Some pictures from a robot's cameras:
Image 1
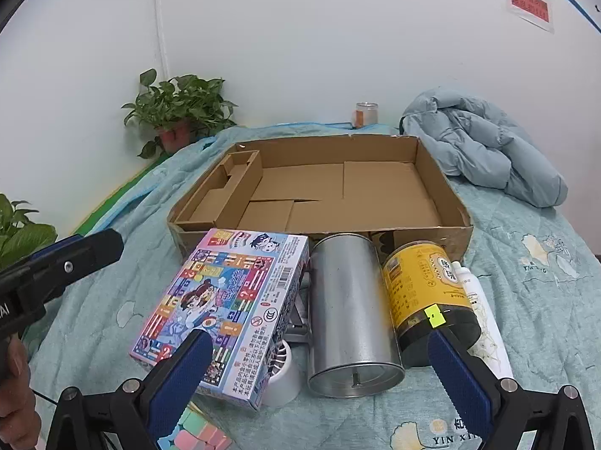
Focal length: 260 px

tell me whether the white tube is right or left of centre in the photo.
right
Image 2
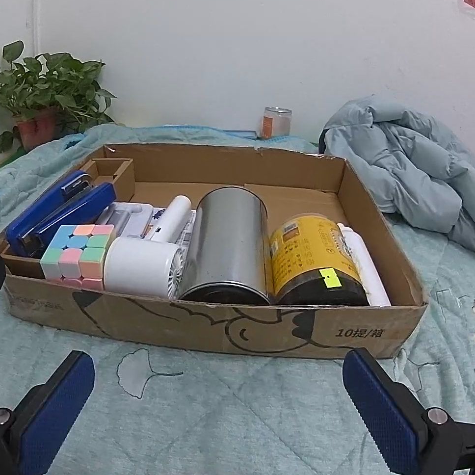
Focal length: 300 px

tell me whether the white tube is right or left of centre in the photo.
left
